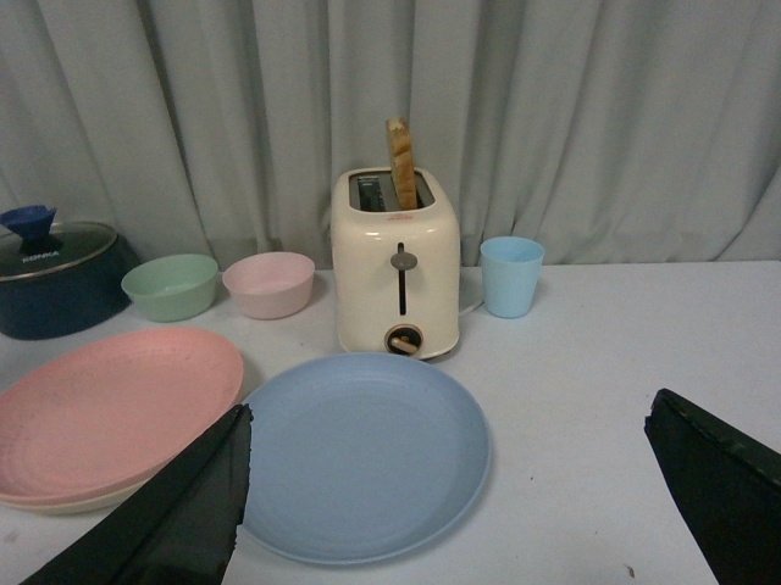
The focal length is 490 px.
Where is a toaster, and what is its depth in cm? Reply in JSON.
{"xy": [397, 256], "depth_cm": 44.6}
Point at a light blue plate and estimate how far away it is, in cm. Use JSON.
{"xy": [370, 460], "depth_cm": 41.0}
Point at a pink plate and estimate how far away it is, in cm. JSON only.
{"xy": [93, 423], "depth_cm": 45.6}
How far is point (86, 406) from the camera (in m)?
0.476
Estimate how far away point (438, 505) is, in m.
0.368
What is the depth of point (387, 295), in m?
0.478
